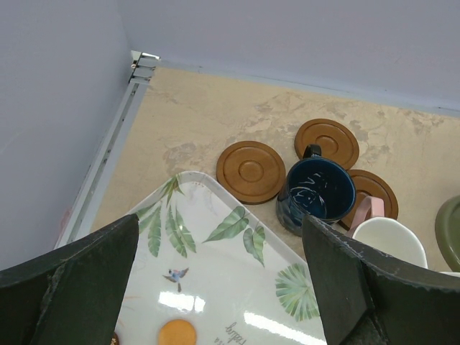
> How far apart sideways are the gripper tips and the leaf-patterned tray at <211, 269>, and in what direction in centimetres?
2.2 centimeters left
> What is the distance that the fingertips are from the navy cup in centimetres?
~28.6 centimeters
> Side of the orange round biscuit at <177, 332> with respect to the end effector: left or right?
Left
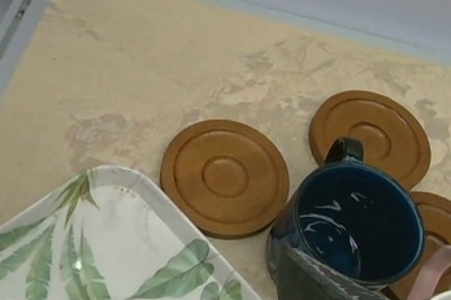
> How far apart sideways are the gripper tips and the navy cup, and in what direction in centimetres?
15.8 centimeters right
